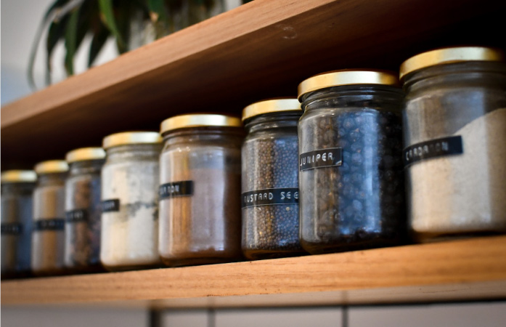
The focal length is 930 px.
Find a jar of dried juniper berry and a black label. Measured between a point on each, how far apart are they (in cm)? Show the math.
Jar of dried juniper berry: pixel (351, 161), depth: about 58.5 cm
Black label: pixel (433, 150), depth: about 55.2 cm
Difference in the image plane: about 4.6 cm
Depth difference = 58.5 - 55.2 = 3.3 cm
Straight-line distance = sqrt(difference in the image plane^2 + depth difference^2) = sqrt(4.6^2 + 3.3^2) = 5.7 cm
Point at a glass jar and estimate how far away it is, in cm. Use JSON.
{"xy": [456, 142], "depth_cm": 54.4}
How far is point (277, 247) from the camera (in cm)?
63.4
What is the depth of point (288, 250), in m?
0.632
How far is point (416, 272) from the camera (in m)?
0.529
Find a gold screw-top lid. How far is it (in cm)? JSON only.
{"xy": [449, 57], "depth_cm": 56.1}
